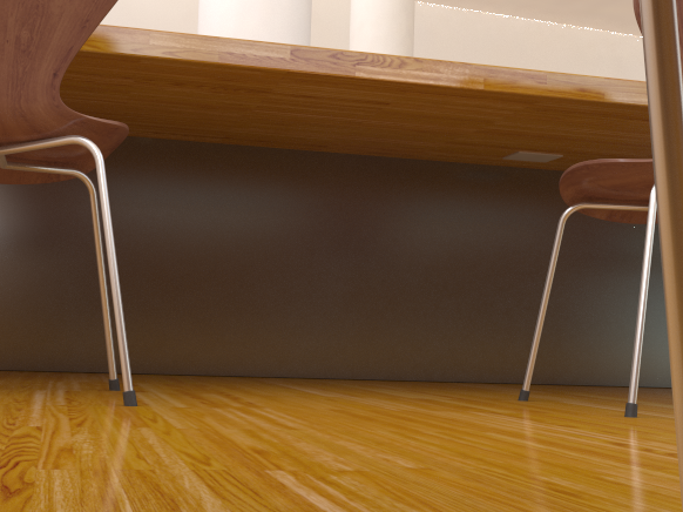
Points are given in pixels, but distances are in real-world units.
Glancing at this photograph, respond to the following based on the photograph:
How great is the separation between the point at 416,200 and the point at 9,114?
4.57 feet

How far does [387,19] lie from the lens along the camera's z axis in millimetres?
6728

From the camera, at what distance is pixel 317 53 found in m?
1.83

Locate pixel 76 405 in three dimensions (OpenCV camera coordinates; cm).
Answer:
(-34, 19, 133)

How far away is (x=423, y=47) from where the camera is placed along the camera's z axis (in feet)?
28.4

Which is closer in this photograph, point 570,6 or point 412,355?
point 412,355

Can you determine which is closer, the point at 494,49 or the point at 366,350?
the point at 366,350

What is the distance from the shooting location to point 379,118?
2166mm

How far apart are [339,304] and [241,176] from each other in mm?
395

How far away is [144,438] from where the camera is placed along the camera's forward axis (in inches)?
37.2

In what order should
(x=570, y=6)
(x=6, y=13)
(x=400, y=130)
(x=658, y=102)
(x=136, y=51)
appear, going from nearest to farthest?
(x=658, y=102)
(x=6, y=13)
(x=136, y=51)
(x=400, y=130)
(x=570, y=6)

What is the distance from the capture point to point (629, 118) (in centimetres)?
209

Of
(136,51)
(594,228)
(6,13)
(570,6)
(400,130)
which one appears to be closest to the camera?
(6,13)

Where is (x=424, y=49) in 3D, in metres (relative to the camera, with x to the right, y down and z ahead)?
(0.69, -1.71, 8.66)

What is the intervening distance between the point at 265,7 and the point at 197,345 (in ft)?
5.56

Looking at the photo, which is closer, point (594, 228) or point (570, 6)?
point (594, 228)

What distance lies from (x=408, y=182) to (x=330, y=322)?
1.34 feet

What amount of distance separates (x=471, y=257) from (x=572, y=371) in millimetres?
401

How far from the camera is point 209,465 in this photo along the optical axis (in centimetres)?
77

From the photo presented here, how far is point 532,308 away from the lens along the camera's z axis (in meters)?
2.69

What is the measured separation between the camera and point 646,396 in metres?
2.23

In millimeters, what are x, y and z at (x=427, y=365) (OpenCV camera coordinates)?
(215, 274, 2606)

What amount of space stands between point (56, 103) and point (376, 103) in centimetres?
79
